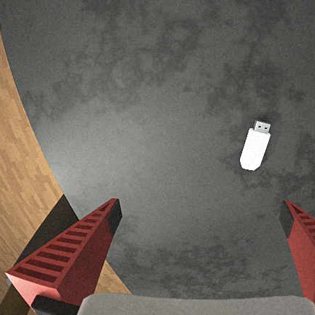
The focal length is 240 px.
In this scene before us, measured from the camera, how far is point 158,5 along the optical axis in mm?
167

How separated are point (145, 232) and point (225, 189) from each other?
110 mm

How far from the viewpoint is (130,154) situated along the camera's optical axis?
0.758 ft

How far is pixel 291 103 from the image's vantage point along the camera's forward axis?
0.184 metres

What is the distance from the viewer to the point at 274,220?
24.3 centimetres

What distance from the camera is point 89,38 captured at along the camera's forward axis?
0.187 metres

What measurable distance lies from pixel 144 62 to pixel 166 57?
0.019 meters

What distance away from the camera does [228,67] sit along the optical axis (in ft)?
0.595

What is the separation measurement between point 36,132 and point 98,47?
11.4 centimetres

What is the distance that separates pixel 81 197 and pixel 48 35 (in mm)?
179

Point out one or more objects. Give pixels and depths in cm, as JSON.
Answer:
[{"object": "plug", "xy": [255, 145], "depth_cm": 19.7}]

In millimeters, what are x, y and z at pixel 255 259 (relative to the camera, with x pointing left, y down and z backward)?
(-127, 137, -275)

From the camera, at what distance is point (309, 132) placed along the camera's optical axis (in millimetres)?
193

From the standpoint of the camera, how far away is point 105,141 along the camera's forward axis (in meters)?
0.229

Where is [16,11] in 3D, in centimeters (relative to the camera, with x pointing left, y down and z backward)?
(15.0, -14.6, -18.0)
